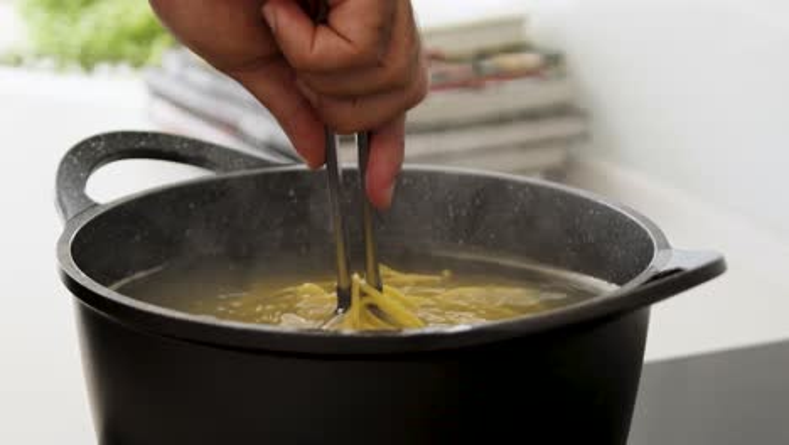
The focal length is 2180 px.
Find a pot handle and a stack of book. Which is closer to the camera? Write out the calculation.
Pot handle: pixel (142, 149), depth ≈ 103.4 cm
Stack of book: pixel (445, 128), depth ≈ 160.0 cm
Comparison: 103.4 < 160.0
Answer: pot handle
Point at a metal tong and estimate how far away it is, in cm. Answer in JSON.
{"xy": [341, 221], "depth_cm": 88.9}
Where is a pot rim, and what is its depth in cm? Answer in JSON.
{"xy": [361, 341], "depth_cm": 77.5}
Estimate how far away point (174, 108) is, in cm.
173.5
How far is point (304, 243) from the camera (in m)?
1.017
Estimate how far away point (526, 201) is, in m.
0.967
